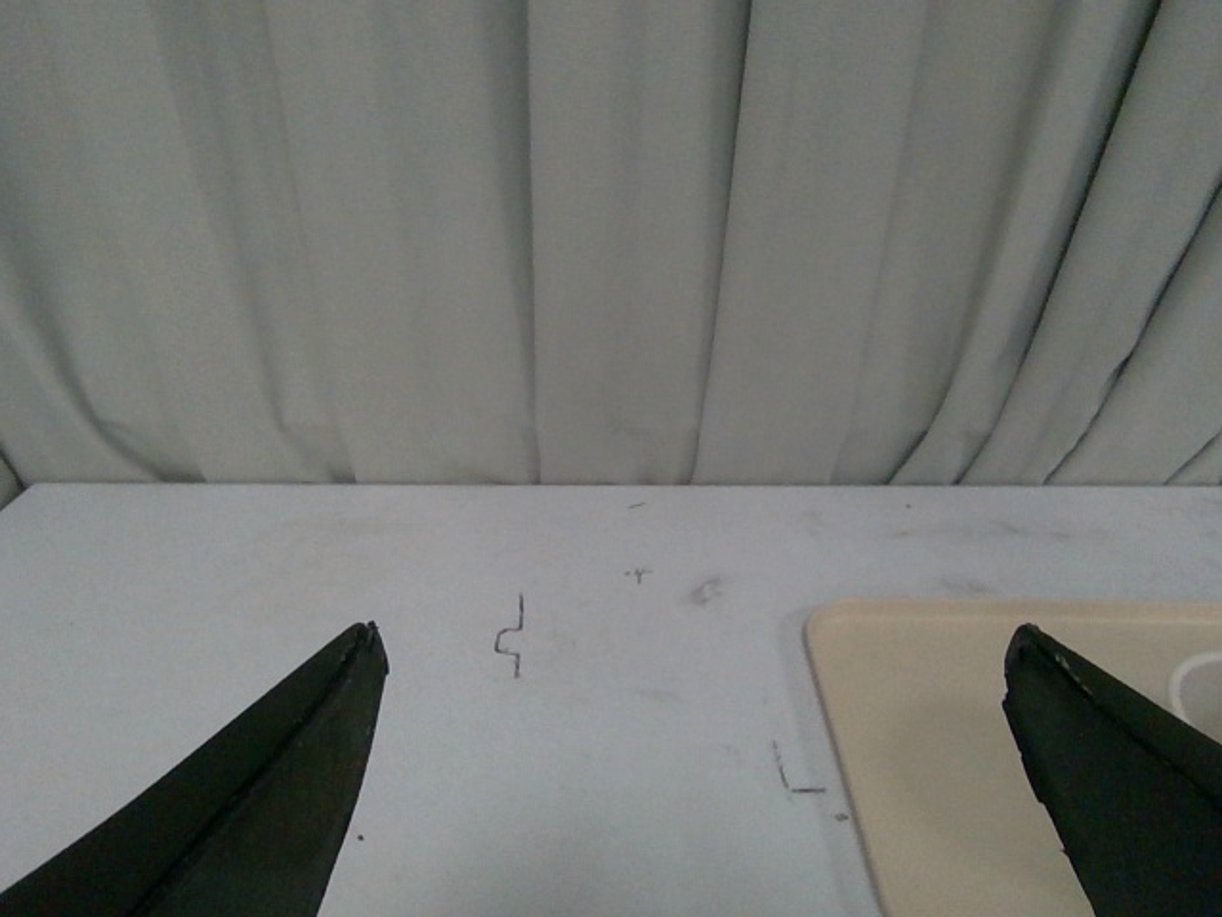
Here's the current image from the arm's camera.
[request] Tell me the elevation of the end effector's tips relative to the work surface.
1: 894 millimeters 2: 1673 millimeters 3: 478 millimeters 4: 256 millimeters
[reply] 4
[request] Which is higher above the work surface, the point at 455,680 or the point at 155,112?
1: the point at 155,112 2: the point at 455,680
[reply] 1
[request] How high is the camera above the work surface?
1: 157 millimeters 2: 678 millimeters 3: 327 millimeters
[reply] 3
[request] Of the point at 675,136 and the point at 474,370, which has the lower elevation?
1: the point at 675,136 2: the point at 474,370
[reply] 2
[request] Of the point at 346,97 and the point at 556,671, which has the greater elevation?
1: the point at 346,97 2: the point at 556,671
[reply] 1
